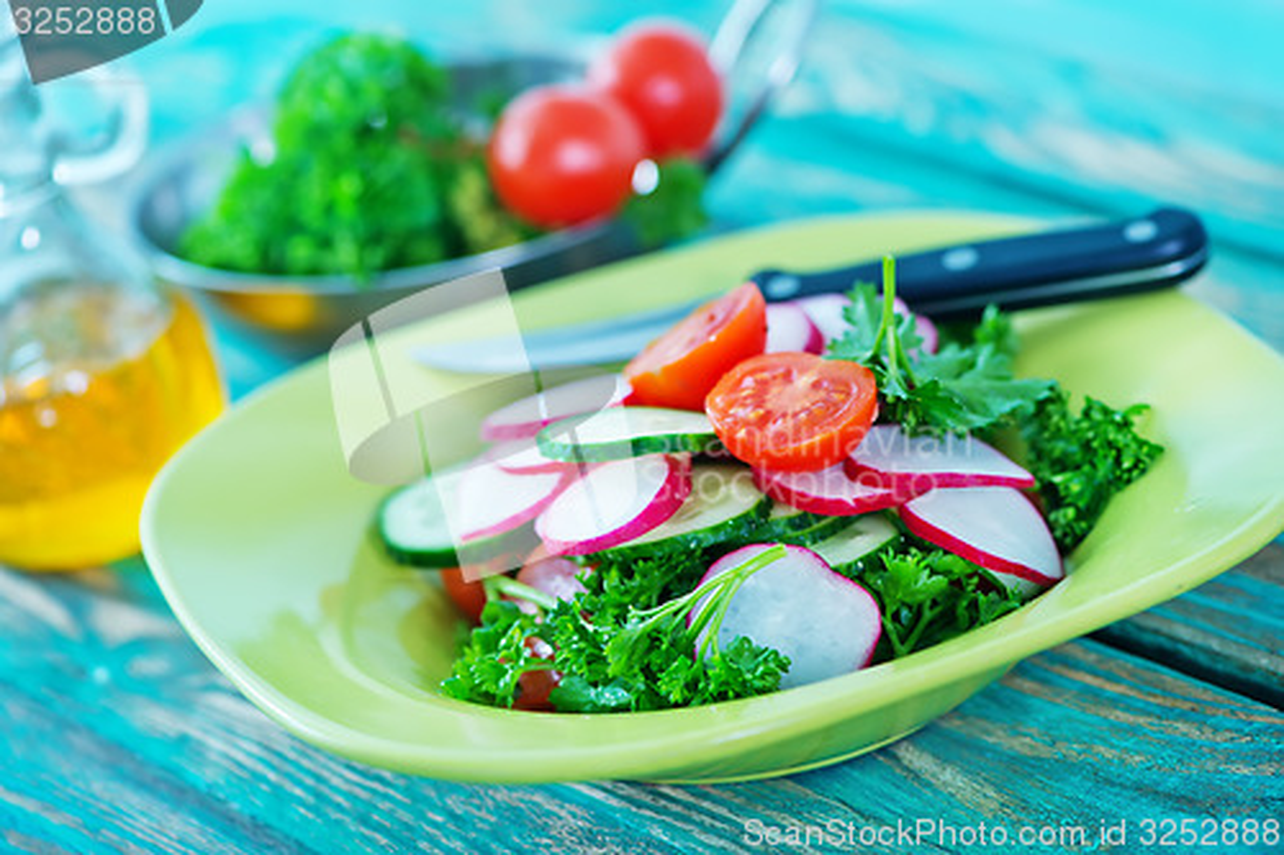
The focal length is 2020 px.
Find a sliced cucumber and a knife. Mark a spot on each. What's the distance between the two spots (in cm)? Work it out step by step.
Sliced cucumber: pixel (627, 435), depth ≈ 41.6 cm
Knife: pixel (915, 278), depth ≈ 48.6 cm
Gap in the image plane ≈ 7.8 cm
Depth gap = 48.6 − 41.6 = 7.0 cm
Straight-line distance = √(gap in the image plane² + depth gap²) = √(7.8² + 7.0²) = 10.5 cm
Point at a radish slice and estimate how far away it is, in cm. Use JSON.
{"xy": [799, 614], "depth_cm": 39.6}
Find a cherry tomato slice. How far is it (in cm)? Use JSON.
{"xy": [794, 412], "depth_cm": 40.4}
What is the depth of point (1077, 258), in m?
0.472
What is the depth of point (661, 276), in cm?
53.9
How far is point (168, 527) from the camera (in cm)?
43.3
